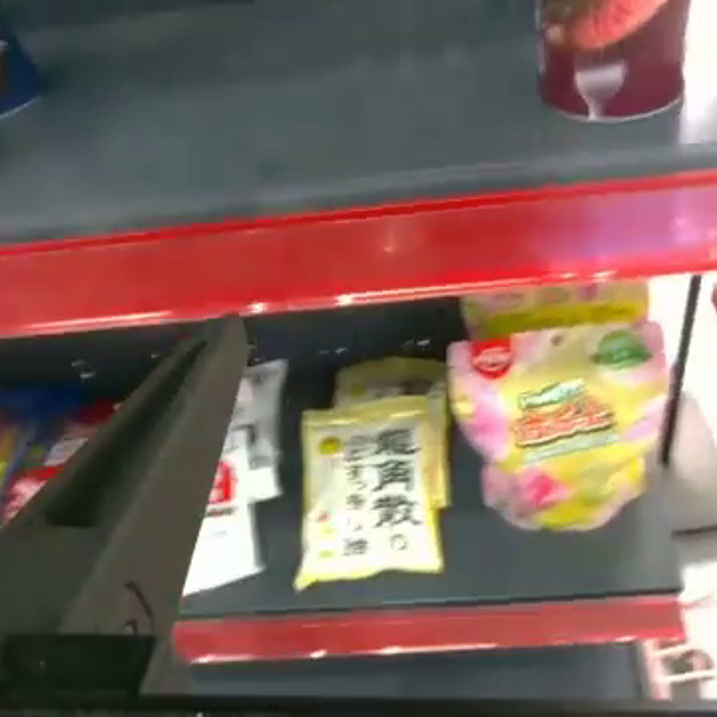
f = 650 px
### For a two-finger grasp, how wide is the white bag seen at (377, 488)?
0.123 m, roughly.

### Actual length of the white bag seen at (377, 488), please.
Somewhere around 0.175 m.

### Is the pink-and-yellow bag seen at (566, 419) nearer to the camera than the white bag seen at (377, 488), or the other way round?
The pink-and-yellow bag sits closer.

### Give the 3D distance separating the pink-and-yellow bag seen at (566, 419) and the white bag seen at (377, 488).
Around 0.208 m.

